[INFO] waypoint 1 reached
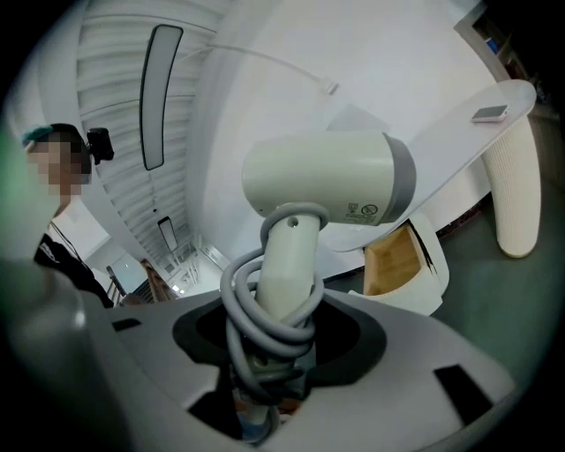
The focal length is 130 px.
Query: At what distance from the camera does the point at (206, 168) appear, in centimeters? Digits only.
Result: 142.5
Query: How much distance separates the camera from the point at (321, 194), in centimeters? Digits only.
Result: 9.6
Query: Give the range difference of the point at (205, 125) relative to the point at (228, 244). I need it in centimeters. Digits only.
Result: -111.0
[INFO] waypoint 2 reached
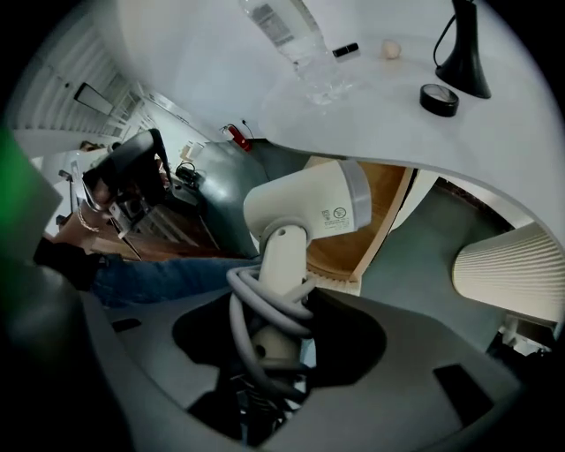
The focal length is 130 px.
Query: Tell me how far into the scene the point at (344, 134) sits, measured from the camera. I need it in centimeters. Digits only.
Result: 13.2
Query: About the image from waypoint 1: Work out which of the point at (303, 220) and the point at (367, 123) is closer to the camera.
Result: point at (303, 220)
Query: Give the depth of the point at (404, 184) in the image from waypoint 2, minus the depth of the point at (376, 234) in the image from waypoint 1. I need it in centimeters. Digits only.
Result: -17.1
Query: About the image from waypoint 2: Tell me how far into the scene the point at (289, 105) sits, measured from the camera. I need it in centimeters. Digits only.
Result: 21.4
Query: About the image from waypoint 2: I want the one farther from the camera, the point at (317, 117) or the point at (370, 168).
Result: point at (370, 168)
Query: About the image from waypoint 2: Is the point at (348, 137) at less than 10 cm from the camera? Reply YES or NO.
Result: NO
